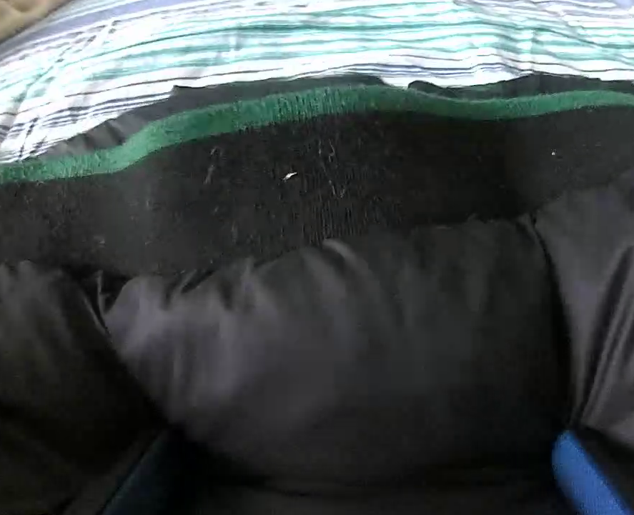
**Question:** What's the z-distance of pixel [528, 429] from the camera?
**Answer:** 10.4 cm from the camera.

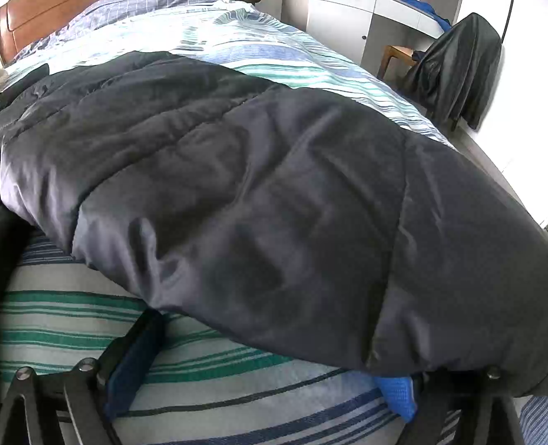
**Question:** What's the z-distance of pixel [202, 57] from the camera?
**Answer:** 23.7 cm from the camera.

